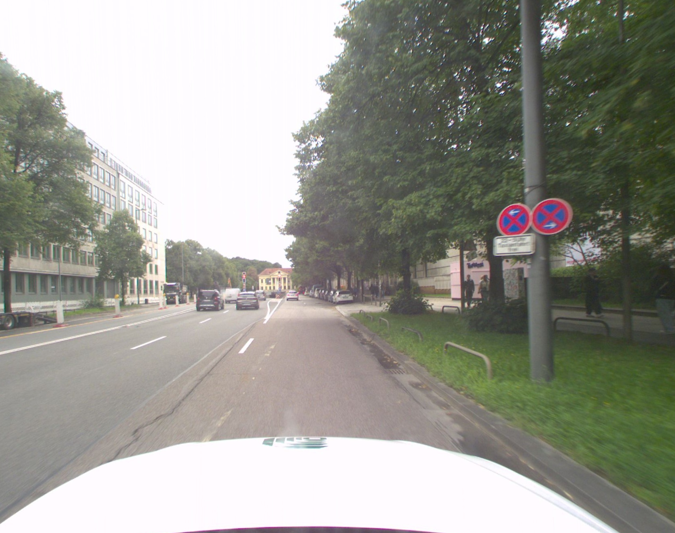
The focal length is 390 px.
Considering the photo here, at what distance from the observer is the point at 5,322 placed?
17383mm

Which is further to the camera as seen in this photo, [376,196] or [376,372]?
[376,196]

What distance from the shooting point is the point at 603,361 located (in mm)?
6600

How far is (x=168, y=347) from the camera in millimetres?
10224

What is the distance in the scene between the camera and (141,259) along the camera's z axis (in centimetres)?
4538

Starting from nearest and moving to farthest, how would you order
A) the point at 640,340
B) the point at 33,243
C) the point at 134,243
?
the point at 640,340, the point at 33,243, the point at 134,243

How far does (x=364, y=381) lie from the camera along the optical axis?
648 cm

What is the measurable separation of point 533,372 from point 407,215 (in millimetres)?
4179

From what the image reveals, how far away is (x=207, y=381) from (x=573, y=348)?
6890 millimetres

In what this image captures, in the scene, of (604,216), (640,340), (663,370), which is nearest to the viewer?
(663,370)

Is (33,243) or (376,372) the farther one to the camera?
(33,243)

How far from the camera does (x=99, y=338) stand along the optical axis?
39.9 feet

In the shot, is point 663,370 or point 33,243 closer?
point 663,370

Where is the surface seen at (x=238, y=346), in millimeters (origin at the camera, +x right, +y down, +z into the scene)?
(-2795, 2183, 10487)

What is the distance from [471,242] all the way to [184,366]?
6.34 m

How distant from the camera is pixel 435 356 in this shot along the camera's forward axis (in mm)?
7452

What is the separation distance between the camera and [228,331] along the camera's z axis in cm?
1448

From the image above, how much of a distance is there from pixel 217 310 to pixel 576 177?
25.8 metres

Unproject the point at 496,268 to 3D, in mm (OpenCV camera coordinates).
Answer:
(12035, 236, 32369)

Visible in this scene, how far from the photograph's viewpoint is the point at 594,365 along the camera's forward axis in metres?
6.33

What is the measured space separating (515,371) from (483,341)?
3397 mm

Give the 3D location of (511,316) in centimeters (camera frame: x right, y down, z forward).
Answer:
(444, 131, 1086)

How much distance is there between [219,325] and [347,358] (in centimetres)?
990
